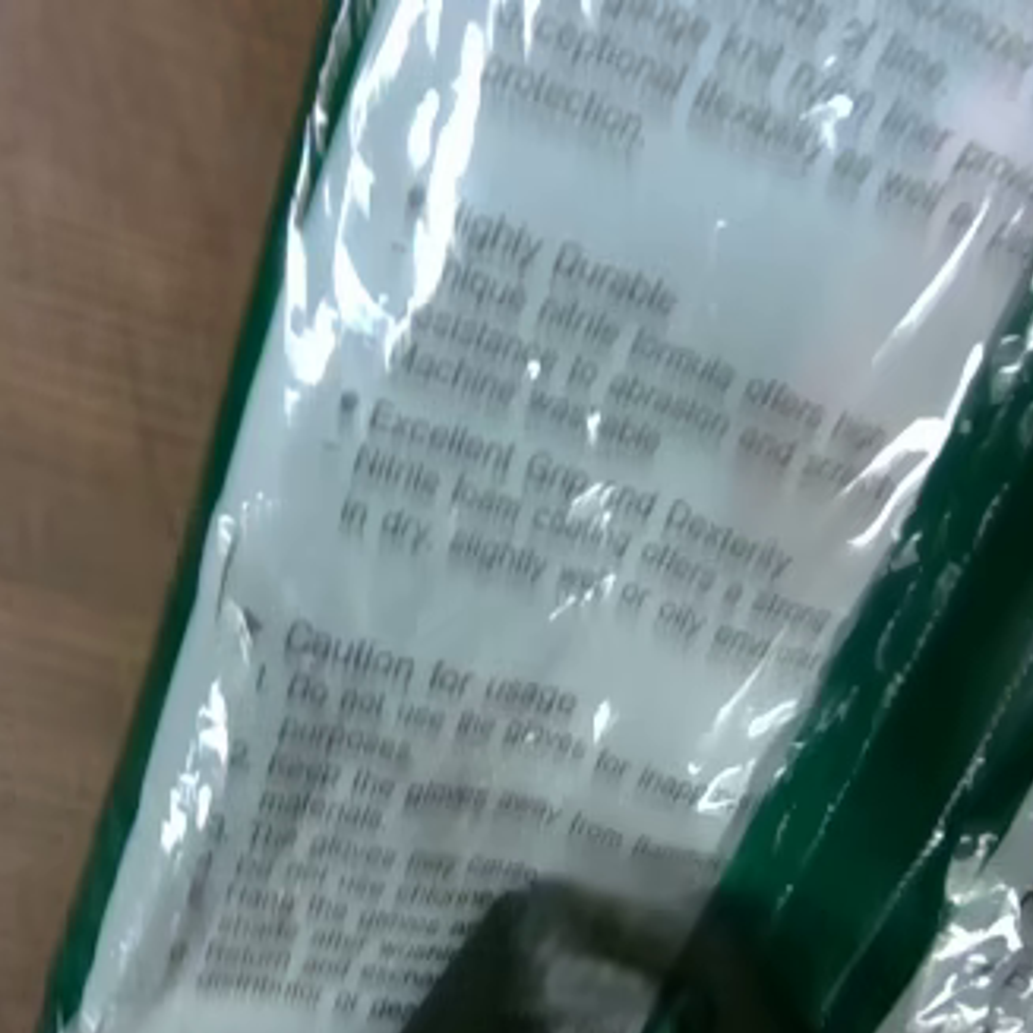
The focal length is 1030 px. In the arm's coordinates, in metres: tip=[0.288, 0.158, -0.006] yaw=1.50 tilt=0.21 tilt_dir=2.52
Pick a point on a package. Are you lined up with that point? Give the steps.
Package: at (671, 219)
Where the gripper would land: (607, 941)
Gap right in the picture ≈ 0.003 m
Gap up in the picture ≈ 0.063 m
Picture right, in the arm's axes = (cos(yaw), sin(yaw)) = (cos(1.50), sin(1.50)) = (0.071, 0.997)
Picture up, in the arm's axes = (-sin(yaw), cos(yaw)) = (-0.997, 0.071)
Move = gap right × picture right + gap up × picture up = 0.003 × (0.071, 0.997) + 0.063 × (-0.997, 0.071) = (-0.063, 0.007) m
Target = tip + move = (0.288, 0.158) + (-0.063, 0.007) = (0.225, 0.165) m
Distance to move = √((-0.063)² + 0.007²) = 0.063 m
Lined up (within 0.02 m)? 0.063 ≥ 0.02, so no
